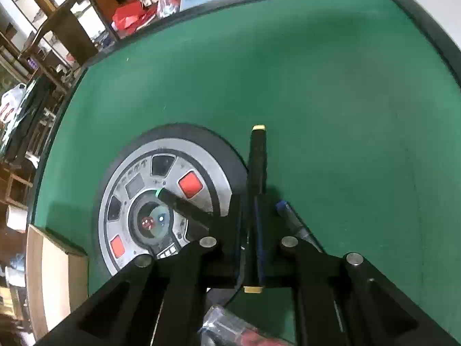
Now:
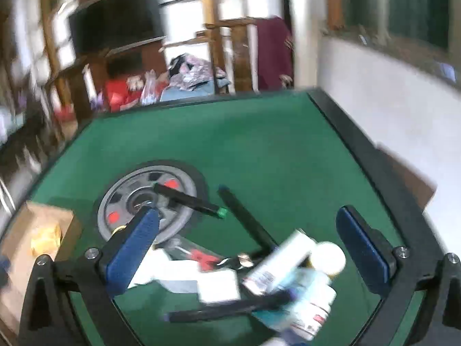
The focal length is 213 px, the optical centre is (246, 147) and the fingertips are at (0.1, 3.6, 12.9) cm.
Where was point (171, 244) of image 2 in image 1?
[210, 319]
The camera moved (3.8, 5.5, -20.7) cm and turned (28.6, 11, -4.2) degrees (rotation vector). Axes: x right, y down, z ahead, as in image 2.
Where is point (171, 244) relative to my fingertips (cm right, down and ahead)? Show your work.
In image 1: (210, 319)
Lens distortion: too large to triangulate
Estimated depth ≈ 25.6 cm
Right of the camera ≈ -10.3 cm
Down from the camera ≈ 13.2 cm
Offset = (right, down, depth) - fingertips = (-10.3, 13.2, 25.6) - (0.1, 3.6, 12.9) = (-10.4, 9.6, 12.7) cm
Would the fingertips close on that exact spot? no
